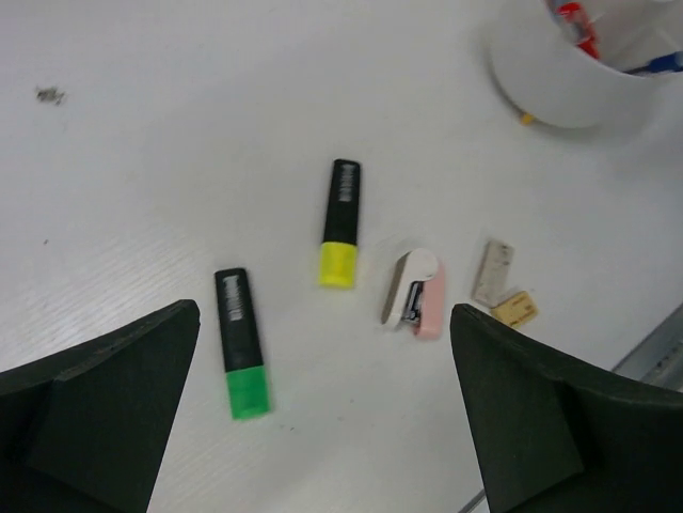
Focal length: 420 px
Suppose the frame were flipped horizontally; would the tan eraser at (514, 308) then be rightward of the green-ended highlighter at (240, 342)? no
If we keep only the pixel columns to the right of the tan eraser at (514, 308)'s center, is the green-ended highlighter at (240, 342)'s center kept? no
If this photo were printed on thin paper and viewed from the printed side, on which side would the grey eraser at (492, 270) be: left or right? right
